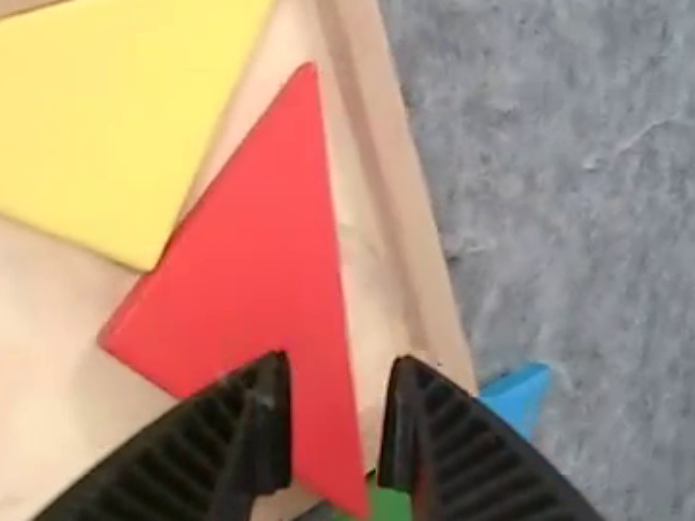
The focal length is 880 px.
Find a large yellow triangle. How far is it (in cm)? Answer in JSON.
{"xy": [57, 97], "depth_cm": 15.5}
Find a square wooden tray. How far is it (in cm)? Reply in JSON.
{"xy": [384, 126], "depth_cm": 19.4}
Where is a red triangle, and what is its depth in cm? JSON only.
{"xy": [239, 303], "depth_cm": 18.0}
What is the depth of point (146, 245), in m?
0.166
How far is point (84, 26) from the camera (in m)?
0.156
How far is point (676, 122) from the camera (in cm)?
26.8
